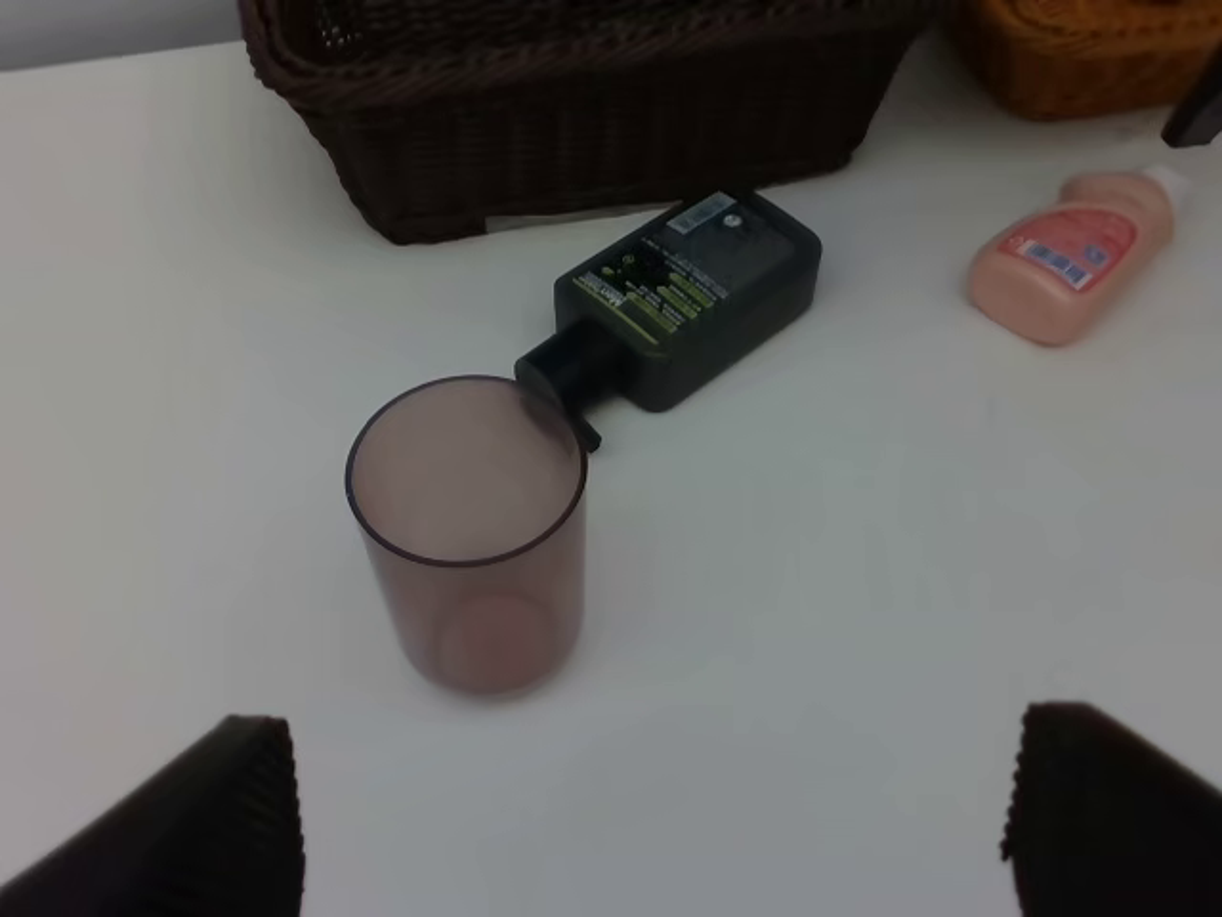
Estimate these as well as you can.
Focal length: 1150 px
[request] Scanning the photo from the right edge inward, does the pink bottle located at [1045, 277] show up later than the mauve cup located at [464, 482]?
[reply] no
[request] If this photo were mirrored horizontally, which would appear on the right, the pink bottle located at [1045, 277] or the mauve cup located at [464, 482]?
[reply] the mauve cup
